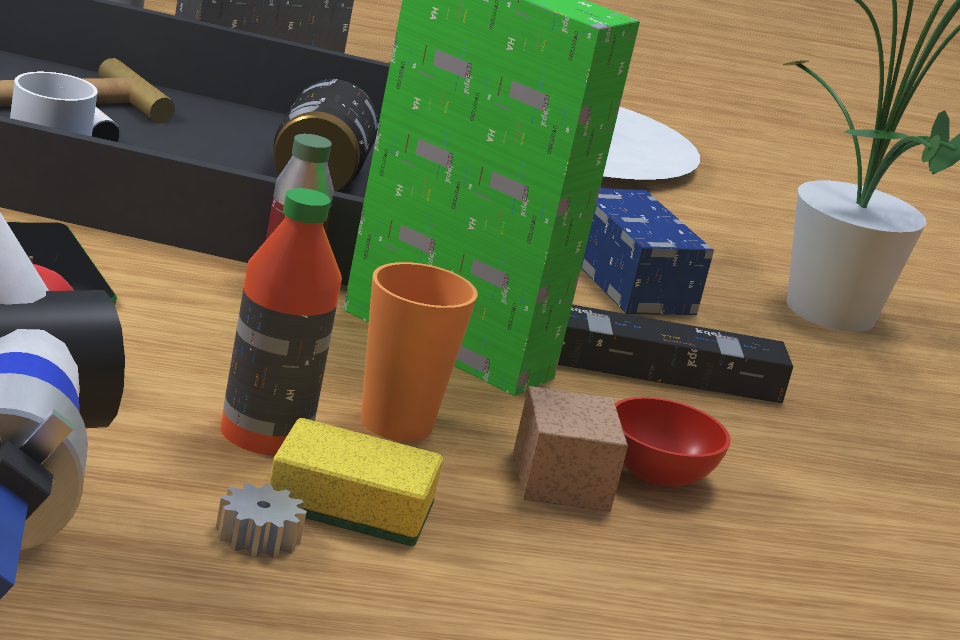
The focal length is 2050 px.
- What's the spatial distance between the box located at (495, 166) and the cup located at (412, 346)? Reply in plain English.
- Roughly 0.18 m in a straight line.
- I'd like the distance from the camera to the box located at (495, 166). Reply in plain English.
- The depth is 1.54 m.
- farther from camera: the sponge located at (357, 480) or pixel (707, 258)? Reply in plain English.
- pixel (707, 258)
- Is pixel (289, 226) located more distant from the camera compared to pixel (458, 367)? True or false?
- false
- I'd like the distance from the camera to the cup located at (412, 346). Reply in plain English.
- Depth: 1.43 m.
- What's the z-distance of the gear located at (260, 520) from the camera? Reply in plain English.
- About 1.28 m.
- Which of these two is further from the camera: pixel (82, 182), pixel (238, 16)? Reply in plain English.
- Pixel (238, 16) sits farther back.
- Give the depth of pixel (336, 382) relative to the camera. Reply in plain English.
- About 1.54 m from the camera.
